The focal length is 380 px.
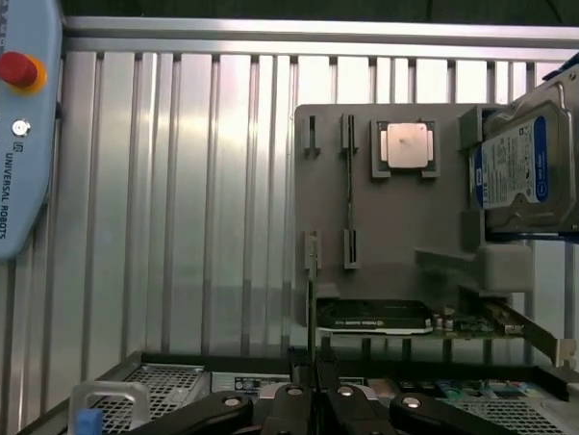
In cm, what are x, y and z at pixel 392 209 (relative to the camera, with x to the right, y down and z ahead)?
(10.0, -0.8, 36.4)

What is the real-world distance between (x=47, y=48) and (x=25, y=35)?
0.026m

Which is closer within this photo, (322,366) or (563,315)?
(322,366)

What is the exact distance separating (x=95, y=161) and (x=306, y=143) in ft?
0.704

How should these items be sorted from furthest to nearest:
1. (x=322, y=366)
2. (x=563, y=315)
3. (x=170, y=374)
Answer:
(x=563, y=315) → (x=170, y=374) → (x=322, y=366)

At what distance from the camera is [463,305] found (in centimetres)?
34.6

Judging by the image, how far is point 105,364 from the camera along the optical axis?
0.373 m

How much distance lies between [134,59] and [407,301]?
1.171ft

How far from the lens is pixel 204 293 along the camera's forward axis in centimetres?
37.5

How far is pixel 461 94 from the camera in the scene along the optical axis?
0.377 metres

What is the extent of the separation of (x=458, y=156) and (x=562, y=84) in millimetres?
135

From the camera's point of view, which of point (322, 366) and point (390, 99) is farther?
point (390, 99)

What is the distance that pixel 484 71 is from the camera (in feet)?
1.243

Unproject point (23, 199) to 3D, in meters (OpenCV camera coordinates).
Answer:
(-0.246, -0.016, 0.350)

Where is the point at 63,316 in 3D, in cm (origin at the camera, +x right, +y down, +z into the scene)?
(-22.5, 9.9, 37.7)

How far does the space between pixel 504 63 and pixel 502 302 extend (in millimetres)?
238

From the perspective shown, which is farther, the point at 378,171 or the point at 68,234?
the point at 68,234

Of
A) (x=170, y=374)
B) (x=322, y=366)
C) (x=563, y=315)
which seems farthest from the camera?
(x=563, y=315)

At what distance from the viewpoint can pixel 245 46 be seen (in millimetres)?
386

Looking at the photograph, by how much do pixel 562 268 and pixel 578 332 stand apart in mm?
65

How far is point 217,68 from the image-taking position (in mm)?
391

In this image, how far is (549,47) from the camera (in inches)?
15.18

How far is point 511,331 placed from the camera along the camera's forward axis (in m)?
0.285
